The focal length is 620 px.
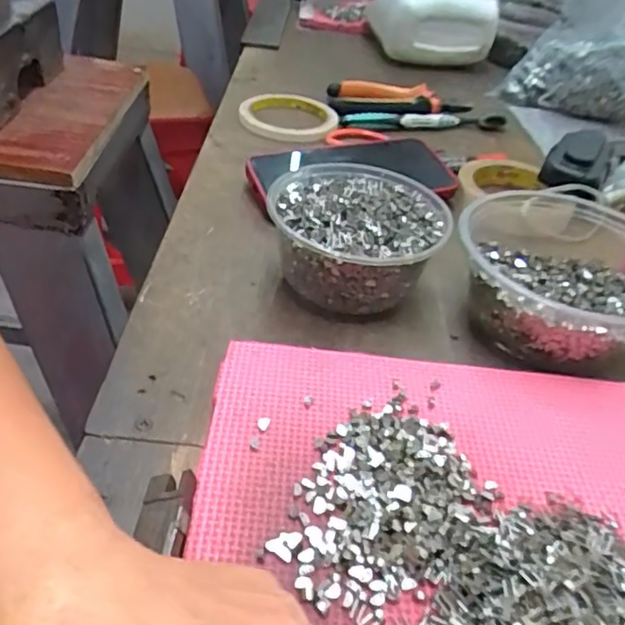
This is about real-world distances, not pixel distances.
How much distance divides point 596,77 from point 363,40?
33.7 cm

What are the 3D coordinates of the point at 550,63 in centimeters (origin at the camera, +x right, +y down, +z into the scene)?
(27.3, -28.5, 71.6)

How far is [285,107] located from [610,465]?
0.487 meters

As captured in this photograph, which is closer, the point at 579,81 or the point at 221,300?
the point at 221,300

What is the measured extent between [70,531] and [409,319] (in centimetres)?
26.9

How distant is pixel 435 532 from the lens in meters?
0.260

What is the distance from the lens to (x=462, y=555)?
0.836 ft

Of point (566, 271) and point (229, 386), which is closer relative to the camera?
point (229, 386)

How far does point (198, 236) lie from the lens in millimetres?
451

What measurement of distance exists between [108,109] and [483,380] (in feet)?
1.749

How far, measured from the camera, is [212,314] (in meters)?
0.389

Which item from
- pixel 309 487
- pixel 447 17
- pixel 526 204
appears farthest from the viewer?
pixel 447 17

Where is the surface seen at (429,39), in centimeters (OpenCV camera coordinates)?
(13.9, -32.5, 74.3)

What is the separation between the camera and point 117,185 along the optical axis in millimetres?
894

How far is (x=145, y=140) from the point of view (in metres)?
0.832

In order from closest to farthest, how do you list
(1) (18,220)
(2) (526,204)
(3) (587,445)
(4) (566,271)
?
1. (3) (587,445)
2. (4) (566,271)
3. (2) (526,204)
4. (1) (18,220)

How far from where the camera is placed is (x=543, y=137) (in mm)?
737

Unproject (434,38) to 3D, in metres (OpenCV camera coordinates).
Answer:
(0.147, -0.329, 0.750)

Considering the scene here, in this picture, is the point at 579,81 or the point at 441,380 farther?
the point at 579,81

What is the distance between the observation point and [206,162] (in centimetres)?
54.6

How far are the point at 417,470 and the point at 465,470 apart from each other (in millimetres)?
24

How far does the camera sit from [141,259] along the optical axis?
101.3cm

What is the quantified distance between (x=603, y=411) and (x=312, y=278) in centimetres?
17.9
